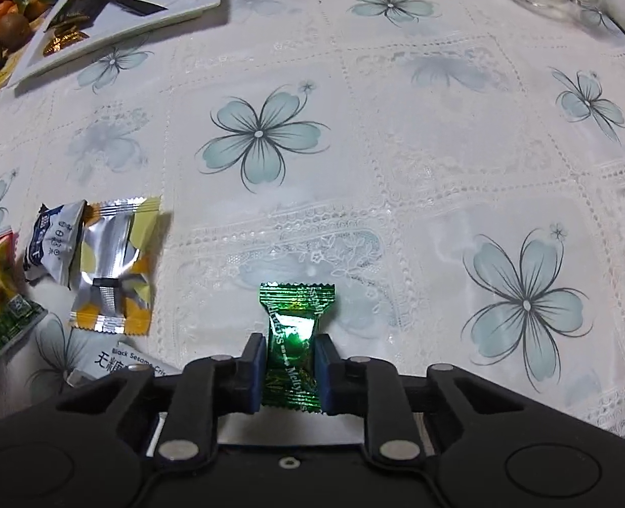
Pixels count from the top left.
Which one is more in the foreground, the silver packet located at (114, 267) or the shiny green candy located at (293, 338)? The shiny green candy
Which is farther out, the yellow packet located at (1, 308) or the spot at pixel (81, 112)? The spot at pixel (81, 112)
Give the 3D distance separating the spot at pixel (529, 201) and the blue packet located at (52, 237). Answer in centimetres. 27.0 centimeters
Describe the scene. A black gripper reaches over a table covered with a white cloth printed with pale blue-green flowers. A shiny green wrapped item sits between its jaws, and several small colorful packets lie to the left. Part of a white tray holding more items shows at the top left.
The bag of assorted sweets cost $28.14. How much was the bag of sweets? $28.14
Depth of the blue packet located at (52, 237) from the viewer in centimetres? 17.5 centimeters
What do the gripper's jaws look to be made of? Black plastic
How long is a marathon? About 42.2 kilometers
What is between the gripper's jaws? A shiny green wrapped item, probably a candy, is between the jaws.
